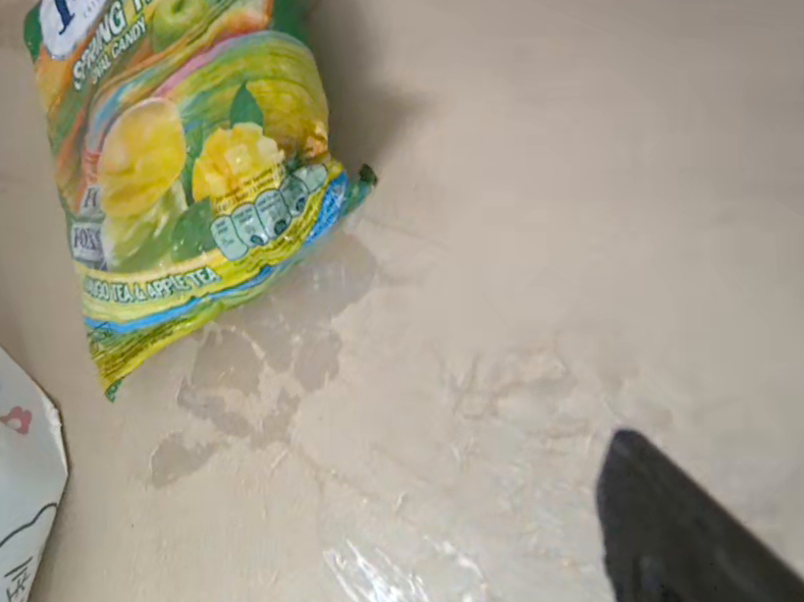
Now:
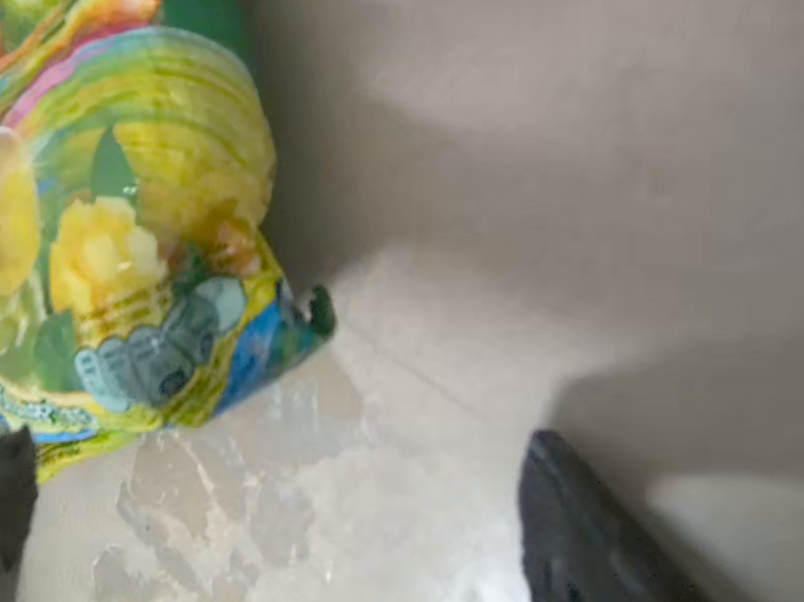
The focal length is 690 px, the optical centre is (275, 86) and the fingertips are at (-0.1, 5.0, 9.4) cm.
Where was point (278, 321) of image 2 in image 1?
[344, 184]
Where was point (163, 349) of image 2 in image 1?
[278, 203]
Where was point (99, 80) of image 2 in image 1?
[234, 60]
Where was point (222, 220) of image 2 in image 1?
[309, 135]
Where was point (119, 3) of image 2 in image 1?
[245, 19]
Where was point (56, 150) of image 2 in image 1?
[200, 103]
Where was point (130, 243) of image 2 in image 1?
[259, 146]
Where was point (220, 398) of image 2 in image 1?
[308, 234]
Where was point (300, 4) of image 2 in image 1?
[331, 32]
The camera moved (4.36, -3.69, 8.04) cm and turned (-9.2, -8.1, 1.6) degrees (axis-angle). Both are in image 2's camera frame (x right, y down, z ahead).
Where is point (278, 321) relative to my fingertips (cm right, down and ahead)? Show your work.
In image 1: (344, 184)
Lens distortion: small
Without the rotation = (344, 184) rotated by (9.2, 8.1, -1.6) degrees = (445, 70)
Parallax in y = 70 - 321 = -251 px
Pixels from centre = 70 - 86 = -16 px
Depth = (focal length · move down - pixels from centre · move ahead) / parallax = (690 · (-3.69) - (-16) · 8.04) / (-251) = (-2546.1 - (-128.64)) / (-251) = -2417.46 / (-251) = 9.6 cm
Right of the camera ≈ 0.0 cm
Down from the camera ≈ 3.1 cm
Offset = (right, down, depth) - fingertips = (0.0, 3.1, 9.6) - (-0.1, 5.0, 9.4) = (0.1, -1.9, 0.2) cm
Between the fingers? maybe
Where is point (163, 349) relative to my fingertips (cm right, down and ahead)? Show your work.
In image 1: (278, 203)
Lens distortion: small
Without the rotation = (278, 203) rotated by (9.2, 8.1, -1.6) degrees = (377, 90)
Parallax in y = 90 - 349 = -259 px
Pixels from centre = 90 - 86 = 4 px
Depth = (focal length · move down - pixels from centre · move ahead) / parallax = (690 · (-3.69) - 4 · 8.04) / (-259) = (-2546.1 - 32.16) / (-259) = -2578.26 / (-259) = 10.0 cm
Right of the camera ≈ -1.6 cm
Down from the camera ≈ 3.6 cm
Offset = (right, down, depth) - fingertips = (-1.6, 3.6, 10.0) - (-0.1, 5.0, 9.4) = (-1.5, -1.4, 0.6) cm
Between the fingers? maybe
